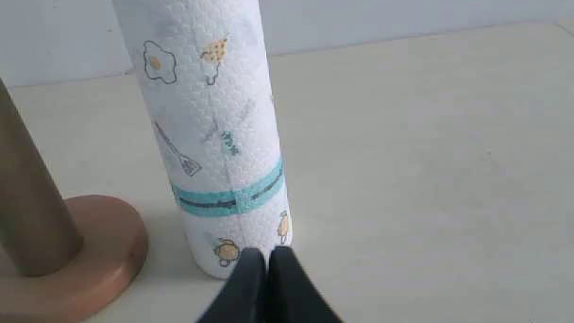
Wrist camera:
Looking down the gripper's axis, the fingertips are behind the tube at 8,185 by 0.186 m.
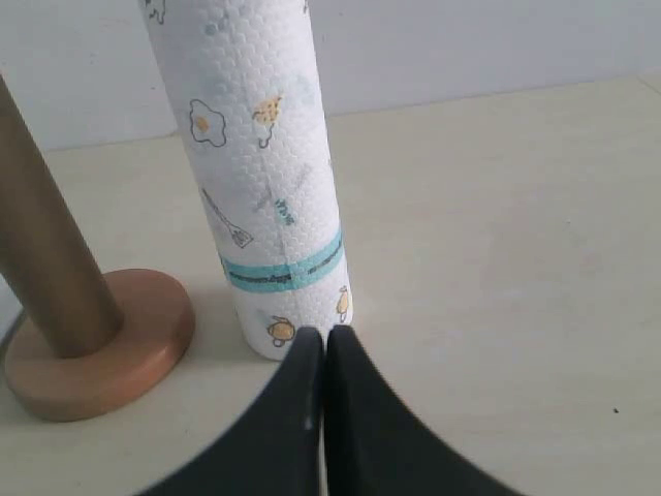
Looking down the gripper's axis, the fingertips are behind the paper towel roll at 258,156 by 0.158 m.
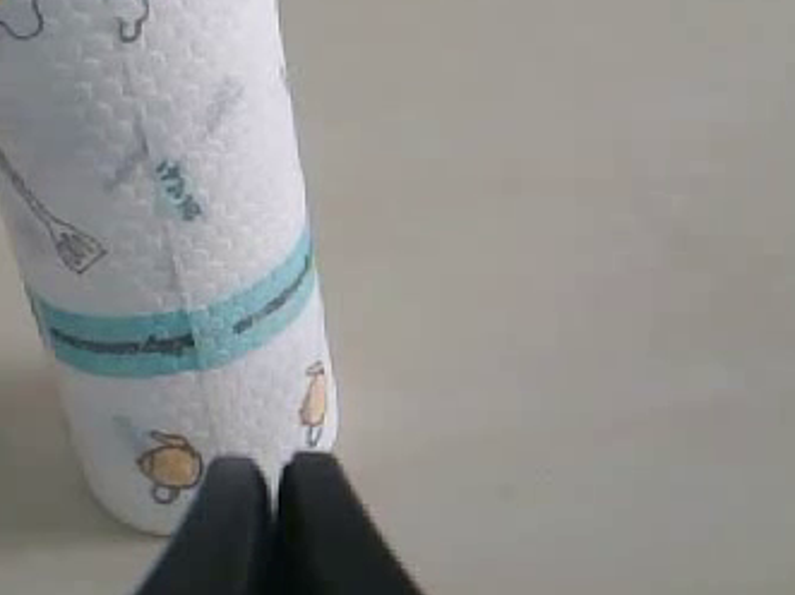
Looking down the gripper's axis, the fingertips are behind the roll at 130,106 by 0.160 m.
